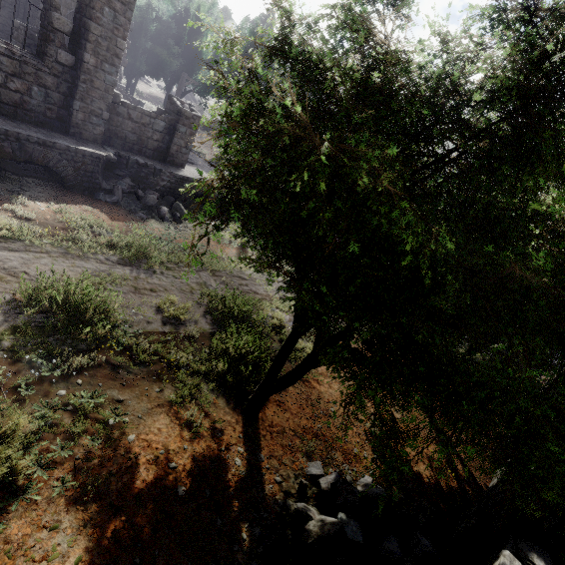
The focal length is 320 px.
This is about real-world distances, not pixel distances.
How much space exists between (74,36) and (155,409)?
13745mm

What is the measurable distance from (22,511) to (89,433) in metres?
1.16

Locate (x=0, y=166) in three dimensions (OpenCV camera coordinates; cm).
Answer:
(-973, -399, 1080)

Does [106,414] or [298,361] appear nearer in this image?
[106,414]

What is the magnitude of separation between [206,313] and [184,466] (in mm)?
4326

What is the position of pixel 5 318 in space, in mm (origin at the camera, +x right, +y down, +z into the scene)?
(-4839, 639, 5485)

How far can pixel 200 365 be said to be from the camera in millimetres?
6925

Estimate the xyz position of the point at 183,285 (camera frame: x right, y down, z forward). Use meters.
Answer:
(-3.06, 0.11, 9.74)

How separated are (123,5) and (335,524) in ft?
53.7

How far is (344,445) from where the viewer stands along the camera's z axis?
283 inches

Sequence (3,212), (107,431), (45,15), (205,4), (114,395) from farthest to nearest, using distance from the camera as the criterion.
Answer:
(205,4) → (45,15) → (3,212) → (114,395) → (107,431)

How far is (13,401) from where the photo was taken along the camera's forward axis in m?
4.53

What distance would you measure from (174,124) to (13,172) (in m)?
7.46

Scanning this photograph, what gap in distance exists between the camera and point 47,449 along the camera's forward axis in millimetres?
4231

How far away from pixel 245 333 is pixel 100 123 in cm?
1115

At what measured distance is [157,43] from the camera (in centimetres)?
2752

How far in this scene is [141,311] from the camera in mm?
7632

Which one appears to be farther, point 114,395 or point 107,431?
point 114,395

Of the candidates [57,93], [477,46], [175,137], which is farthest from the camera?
[175,137]

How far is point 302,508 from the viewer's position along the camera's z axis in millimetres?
5058

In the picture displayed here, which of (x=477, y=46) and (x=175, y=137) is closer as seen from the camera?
(x=477, y=46)

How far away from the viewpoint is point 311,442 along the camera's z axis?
263 inches

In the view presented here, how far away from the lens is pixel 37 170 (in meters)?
12.0
